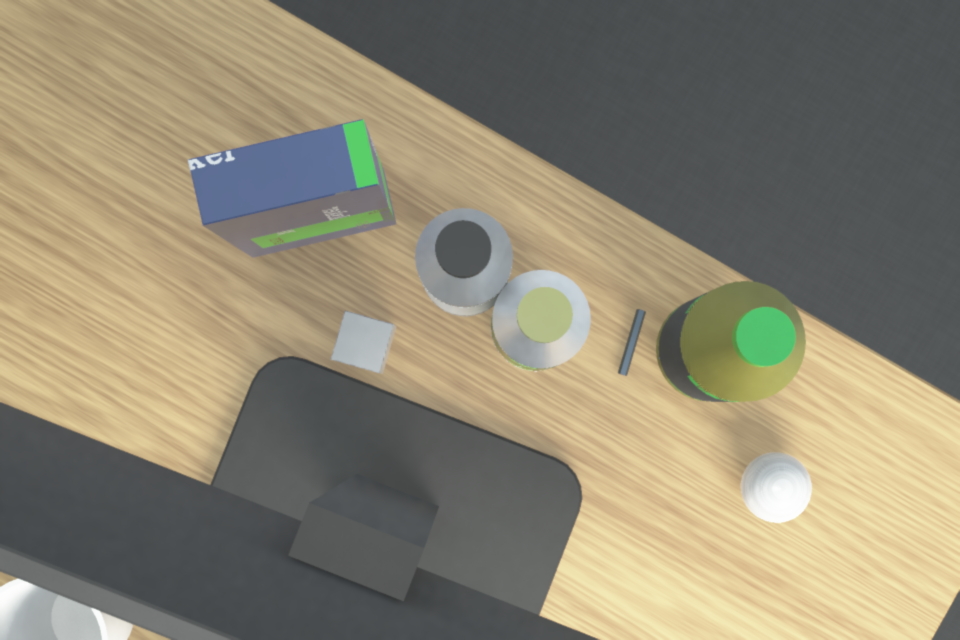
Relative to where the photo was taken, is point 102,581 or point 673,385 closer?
point 102,581

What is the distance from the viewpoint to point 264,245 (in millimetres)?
918

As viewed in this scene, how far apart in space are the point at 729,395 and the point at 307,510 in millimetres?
260

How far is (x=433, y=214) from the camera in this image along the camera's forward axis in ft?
3.17

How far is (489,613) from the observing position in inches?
29.79

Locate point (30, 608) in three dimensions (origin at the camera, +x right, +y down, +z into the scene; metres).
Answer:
(-0.268, 0.172, 0.910)

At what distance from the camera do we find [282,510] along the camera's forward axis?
0.94 meters

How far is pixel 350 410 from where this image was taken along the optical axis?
3.112 ft

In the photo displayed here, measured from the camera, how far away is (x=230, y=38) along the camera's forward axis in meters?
0.97

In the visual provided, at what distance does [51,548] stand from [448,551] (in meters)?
0.47

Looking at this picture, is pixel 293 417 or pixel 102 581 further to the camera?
pixel 293 417

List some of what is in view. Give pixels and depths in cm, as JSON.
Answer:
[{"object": "block", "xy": [363, 342], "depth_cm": 93.0}]

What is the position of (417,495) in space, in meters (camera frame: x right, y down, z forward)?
(-0.039, 0.109, 0.946)

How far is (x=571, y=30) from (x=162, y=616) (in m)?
1.21

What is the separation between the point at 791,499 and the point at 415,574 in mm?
253

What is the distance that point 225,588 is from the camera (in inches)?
21.58

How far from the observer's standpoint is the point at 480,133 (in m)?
0.97
